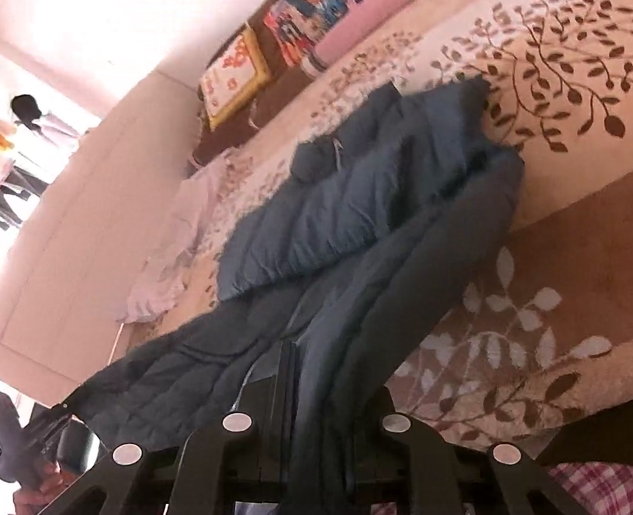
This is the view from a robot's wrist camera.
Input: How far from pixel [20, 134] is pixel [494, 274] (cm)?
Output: 268.9 cm
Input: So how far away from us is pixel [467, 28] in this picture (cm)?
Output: 52.7 cm
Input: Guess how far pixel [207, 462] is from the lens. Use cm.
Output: 6.4 cm
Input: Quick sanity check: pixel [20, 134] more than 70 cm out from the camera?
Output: yes
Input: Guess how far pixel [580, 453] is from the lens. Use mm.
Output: 186 mm
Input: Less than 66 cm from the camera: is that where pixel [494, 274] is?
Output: yes
